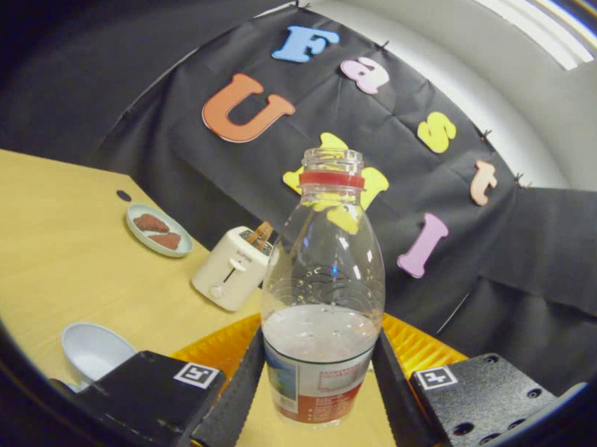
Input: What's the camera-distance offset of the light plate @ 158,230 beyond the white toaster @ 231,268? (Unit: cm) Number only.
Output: 9.7
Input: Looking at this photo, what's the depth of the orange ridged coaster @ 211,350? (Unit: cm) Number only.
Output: 9.1
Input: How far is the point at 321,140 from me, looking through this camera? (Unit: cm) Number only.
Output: 85.5
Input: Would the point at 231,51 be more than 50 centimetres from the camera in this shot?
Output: Yes.
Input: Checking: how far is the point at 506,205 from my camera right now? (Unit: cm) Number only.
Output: 100.4
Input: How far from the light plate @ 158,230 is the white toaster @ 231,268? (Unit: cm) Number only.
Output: 25.3
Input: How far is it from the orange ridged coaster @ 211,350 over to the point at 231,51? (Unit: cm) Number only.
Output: 116.7
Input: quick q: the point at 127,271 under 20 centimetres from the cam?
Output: No.
